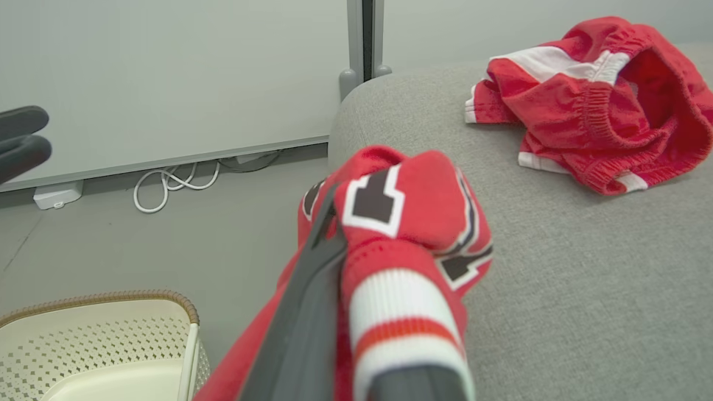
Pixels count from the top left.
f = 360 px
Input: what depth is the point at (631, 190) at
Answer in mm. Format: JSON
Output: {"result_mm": 265}
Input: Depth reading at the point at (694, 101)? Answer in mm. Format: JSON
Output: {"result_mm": 264}
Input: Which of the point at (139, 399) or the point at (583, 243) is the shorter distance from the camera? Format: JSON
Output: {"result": "point at (583, 243)"}
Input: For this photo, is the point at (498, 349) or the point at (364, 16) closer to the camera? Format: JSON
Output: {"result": "point at (498, 349)"}
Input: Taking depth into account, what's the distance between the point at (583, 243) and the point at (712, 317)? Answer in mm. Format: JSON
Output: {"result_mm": 77}
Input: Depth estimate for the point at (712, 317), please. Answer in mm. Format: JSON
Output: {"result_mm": 202}
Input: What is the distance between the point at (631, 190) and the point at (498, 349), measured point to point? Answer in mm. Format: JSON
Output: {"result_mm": 166}
